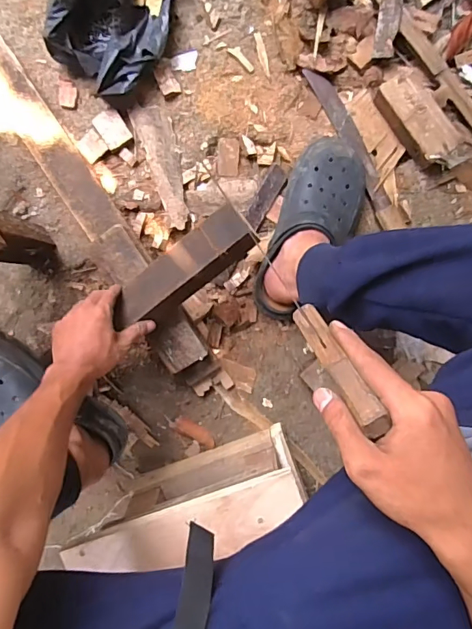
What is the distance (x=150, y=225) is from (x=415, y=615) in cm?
60.7

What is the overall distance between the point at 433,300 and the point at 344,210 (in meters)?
0.294

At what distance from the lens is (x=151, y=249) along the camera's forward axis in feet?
2.447

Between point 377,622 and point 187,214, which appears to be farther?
point 187,214

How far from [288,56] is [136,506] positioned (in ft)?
2.406

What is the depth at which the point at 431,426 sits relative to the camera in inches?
11.31

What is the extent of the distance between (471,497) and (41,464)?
31.1 centimetres

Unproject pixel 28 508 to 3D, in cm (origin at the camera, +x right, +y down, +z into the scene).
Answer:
(-15.5, 14.4, 33.2)

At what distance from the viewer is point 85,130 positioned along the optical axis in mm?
722

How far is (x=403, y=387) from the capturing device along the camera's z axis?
11.86 inches

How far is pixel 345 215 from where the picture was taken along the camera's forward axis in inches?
26.87

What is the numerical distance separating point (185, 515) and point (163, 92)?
2.001 feet

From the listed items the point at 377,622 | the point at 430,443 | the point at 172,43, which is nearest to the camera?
the point at 430,443

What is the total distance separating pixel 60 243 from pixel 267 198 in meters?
0.338

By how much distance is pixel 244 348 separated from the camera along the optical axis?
29.82 inches

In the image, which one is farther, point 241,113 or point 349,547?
point 241,113

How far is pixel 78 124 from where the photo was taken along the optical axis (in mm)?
721

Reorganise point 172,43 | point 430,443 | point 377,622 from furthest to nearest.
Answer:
point 172,43 → point 377,622 → point 430,443

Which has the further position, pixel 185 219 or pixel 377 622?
pixel 185 219

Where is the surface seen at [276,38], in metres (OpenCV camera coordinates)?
(0.061, -0.432, 0.728)

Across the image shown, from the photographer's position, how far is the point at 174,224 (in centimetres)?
73.0

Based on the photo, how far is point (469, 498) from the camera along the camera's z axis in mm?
287

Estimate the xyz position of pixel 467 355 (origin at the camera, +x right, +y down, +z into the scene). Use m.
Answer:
(0.177, 0.031, 0.365)
